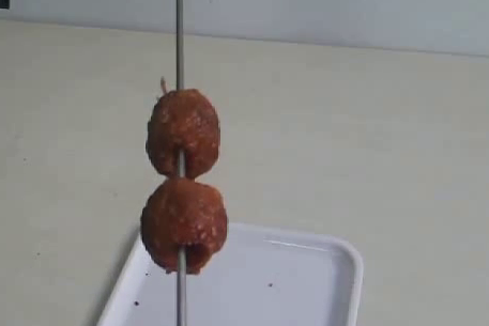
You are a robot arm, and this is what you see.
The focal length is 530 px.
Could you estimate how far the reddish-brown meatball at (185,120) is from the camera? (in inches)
4.9
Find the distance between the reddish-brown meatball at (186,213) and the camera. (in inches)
4.5
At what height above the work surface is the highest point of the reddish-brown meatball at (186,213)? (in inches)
11.2
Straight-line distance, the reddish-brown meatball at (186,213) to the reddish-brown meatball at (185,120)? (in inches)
1.0
